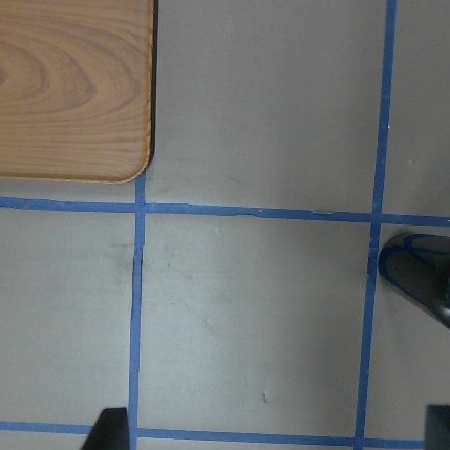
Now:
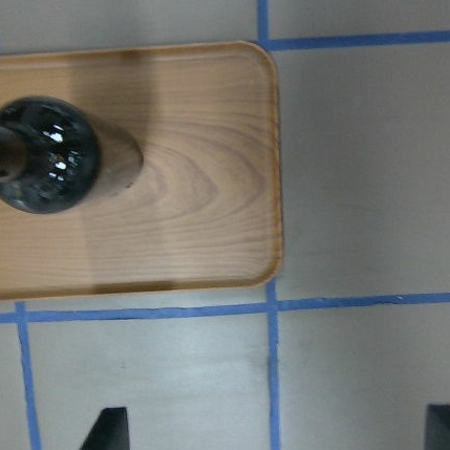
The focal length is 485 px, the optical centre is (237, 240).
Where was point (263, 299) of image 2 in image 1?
[133, 200]
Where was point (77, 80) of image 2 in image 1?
out of view
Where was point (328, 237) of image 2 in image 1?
[197, 146]
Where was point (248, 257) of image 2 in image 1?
[119, 156]
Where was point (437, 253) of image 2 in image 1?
[297, 171]
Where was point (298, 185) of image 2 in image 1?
[171, 93]
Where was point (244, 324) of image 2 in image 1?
[112, 222]
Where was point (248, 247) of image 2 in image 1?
[120, 146]
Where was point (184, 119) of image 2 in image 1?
[70, 20]
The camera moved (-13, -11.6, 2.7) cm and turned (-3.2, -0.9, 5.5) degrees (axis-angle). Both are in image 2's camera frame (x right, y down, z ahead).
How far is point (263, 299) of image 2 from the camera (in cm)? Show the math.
Same point in image 1: (133, 200)
Lens distortion: small
Corrected for the turn = (133, 200) rotated by (3.2, 0.9, -5.5) degrees = (136, 183)
Parallax in x = 136 - 263 = -127 px
Pixels from centre = 136 - 237 = -101 px
Depth = (focal length * move right - pixels from centre * move ahead) / parallax = (485 * (-13) - (-101) * 2.7) / (-127) = (-6305 - (-272.7)) / (-127) = -6032.3 / (-127) = 47.5 cm
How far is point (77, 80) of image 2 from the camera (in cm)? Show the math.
Same point in image 1: out of view, so can't triangulate
Depth ~ 43.6 cm
